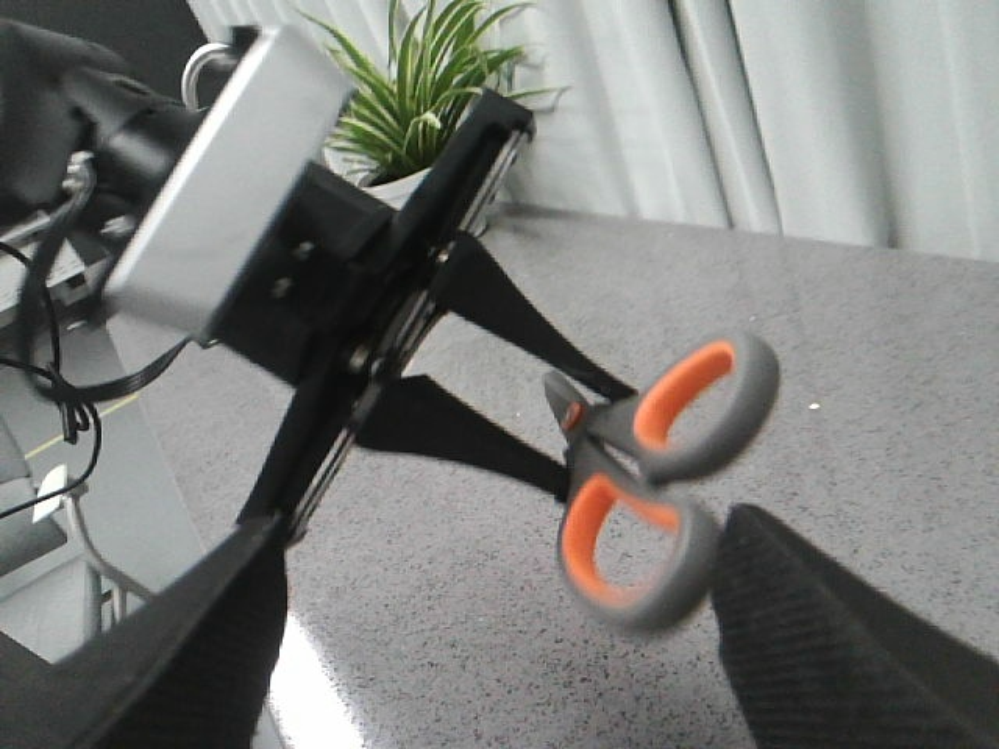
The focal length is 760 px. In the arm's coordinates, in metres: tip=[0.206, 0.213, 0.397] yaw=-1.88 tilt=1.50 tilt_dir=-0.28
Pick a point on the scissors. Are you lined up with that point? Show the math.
Scissors: at (632, 425)
Going straight down, the gripper lands: below the image
Offset right in the image: about 0.024 m
Offset up in the image: about 0.090 m
Image right, in the arm's axes = (cos(yaw), sin(yaw)) = (cos(-1.88), sin(-1.88)) = (-0.304, -0.953)
Image up, in the arm's axes = (-sin(yaw), cos(yaw)) = (0.953, -0.304)
Move = offset right * image right + offset up * image up = 0.024 * (-0.304, -0.953) + 0.090 * (0.953, -0.304) = (0.078, -0.050) m
Goal = tip + move = (0.206, 0.213) + (0.078, -0.050) = (0.284, 0.163) m
Distance to move = sqrt(0.078^2 + (-0.050)^2) = 0.093 m
Lined up (within 0.02 m)? 0.093 >= 0.02, so no
